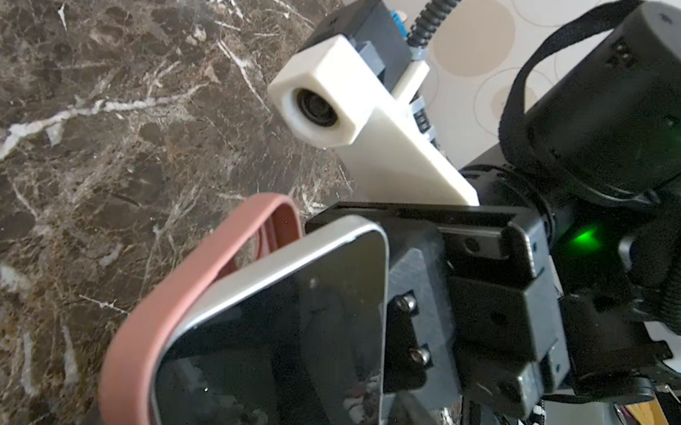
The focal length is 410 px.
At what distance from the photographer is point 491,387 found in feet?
0.553

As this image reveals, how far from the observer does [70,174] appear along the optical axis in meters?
0.189

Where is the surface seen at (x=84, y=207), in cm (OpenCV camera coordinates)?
(-13.2, -0.2, 19.0)

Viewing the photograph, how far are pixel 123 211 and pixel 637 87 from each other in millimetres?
231

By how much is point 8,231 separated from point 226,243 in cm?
14.1

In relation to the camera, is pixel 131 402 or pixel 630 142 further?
pixel 630 142

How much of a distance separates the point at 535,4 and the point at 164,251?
57.2 centimetres

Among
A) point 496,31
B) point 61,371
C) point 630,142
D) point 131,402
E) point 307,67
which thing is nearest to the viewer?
point 131,402

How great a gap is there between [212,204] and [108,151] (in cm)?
7.3

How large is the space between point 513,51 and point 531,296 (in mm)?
547

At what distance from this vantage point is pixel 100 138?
0.683 ft

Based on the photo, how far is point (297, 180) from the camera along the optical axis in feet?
1.109

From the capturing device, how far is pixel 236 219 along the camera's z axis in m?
0.098

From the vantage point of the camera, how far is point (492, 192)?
204mm

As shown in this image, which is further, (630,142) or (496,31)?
(496,31)

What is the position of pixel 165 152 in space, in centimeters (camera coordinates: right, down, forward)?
(-11.1, -3.5, 24.1)

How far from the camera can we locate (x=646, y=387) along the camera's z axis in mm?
274

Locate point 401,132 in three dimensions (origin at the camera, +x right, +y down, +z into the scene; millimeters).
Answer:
(21, -28, 157)

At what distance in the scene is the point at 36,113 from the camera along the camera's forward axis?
0.184 metres

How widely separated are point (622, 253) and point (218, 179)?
0.222 meters

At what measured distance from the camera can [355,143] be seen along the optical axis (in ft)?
0.559

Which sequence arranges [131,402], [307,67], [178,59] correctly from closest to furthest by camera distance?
[131,402]
[307,67]
[178,59]

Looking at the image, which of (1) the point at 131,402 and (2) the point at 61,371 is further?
(2) the point at 61,371
